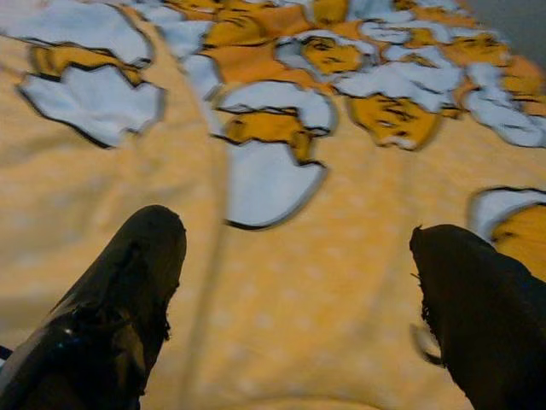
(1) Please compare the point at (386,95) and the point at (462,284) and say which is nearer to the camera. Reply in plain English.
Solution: For the point at (386,95) versus the point at (462,284), closer to the camera is the point at (462,284).
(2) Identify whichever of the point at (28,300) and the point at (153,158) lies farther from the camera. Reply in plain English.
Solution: In this photo, of the point at (28,300) and the point at (153,158), the more distant one is the point at (153,158).
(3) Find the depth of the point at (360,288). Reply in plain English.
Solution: The photo places the point at (360,288) at a depth of 10.2 inches.
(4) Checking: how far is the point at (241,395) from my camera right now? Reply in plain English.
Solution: The distance between the lens and the point at (241,395) is 8.5 inches.
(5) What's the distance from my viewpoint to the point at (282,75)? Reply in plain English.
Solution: In this image, the depth of the point at (282,75) is roughly 18.7 inches.
